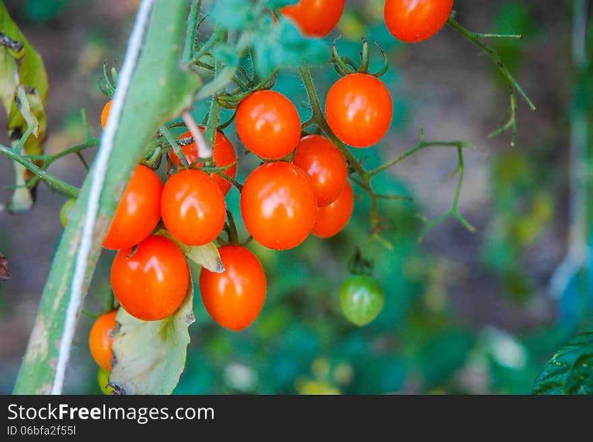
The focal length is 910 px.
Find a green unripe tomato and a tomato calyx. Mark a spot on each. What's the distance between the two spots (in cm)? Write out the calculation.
Green unripe tomato: at (361, 299), depth ~ 38.3 cm
Tomato calyx: at (246, 91), depth ~ 29.1 cm
Gap across the image ~ 8.6 cm
Depth gap = 38.3 - 29.1 = 9.2 cm
Distance = sqrt(gap across the image**2 + depth gap**2) = sqrt(8.6**2 + 9.2**2) = 12.6 cm
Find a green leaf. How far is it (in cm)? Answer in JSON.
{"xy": [151, 351], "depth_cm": 31.0}
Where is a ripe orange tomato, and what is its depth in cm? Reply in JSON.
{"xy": [278, 205], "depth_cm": 29.0}
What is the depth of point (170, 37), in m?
0.255
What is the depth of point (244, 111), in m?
0.291
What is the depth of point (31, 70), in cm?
35.0
